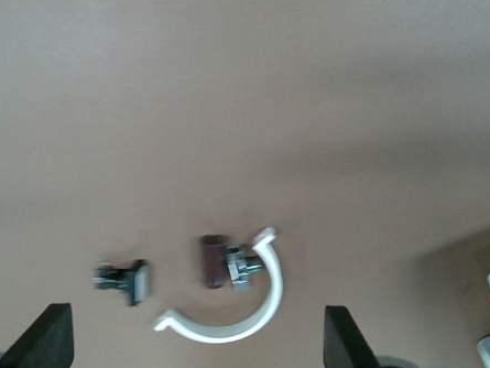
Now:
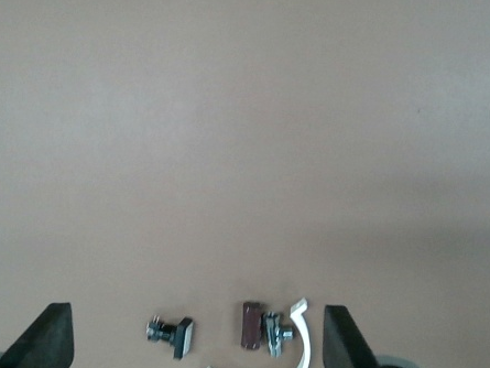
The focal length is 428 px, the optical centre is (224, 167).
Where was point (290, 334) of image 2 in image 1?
[257, 266]
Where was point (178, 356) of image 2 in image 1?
[135, 302]
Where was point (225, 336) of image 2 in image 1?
[184, 275]
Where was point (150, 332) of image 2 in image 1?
[99, 281]
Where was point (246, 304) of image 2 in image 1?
[204, 239]
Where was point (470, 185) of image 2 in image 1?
[459, 78]
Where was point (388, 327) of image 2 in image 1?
[365, 248]
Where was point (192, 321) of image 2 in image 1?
[145, 262]
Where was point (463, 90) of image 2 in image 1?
out of view
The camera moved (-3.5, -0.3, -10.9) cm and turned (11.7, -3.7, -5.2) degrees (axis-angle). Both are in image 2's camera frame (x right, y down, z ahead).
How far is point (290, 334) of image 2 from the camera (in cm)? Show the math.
Same point in image 1: (257, 266)
Lens distortion: small
With the camera's turn undone = (257, 266) rotated by (-11.7, 3.7, 5.2) degrees = (274, 369)
Shift in y = 369 - 334 = 35 px
Pixels from centre = 369 - 167 = 202 px
Depth = (focal length * move down - pixels from centre * move ahead) / shift = (428 * (-0.3) - 202 * (-10.9)) / 35 = (-128.4 - (-2201.8)) / 35 = 2073.4 / 35 = 59.2 cm
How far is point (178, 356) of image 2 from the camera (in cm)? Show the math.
Same point in image 1: (135, 302)
Lens distortion: small
With the camera's turn undone = (135, 302) rotated by (-11.7, 3.7, 5.2) degrees = (140, 395)
Shift in y = 395 - 356 = 39 px
Pixels from centre = 395 - 167 = 228 px
Depth = (focal length * move down - pixels from centre * move ahead) / shift = (428 * (-0.3) - 228 * (-10.9)) / 39 = (-128.4 - (-2485.2)) / 39 = 2356.8 / 39 = 60.4 cm
